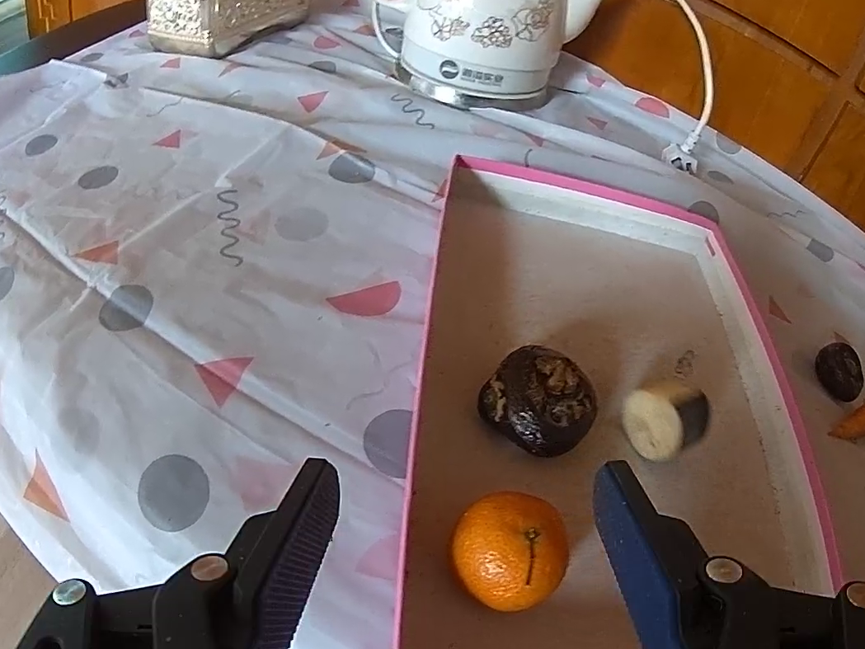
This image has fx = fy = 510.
Q: Switching sharp focus from the white ceramic kettle to the dark brown round fruit at (539, 401), should the focus distance move farther or nearer?
A: nearer
Q: Does the left side of the frame lie nearer to the pink-rimmed shallow tray at (613, 278) than the right side does?
A: no
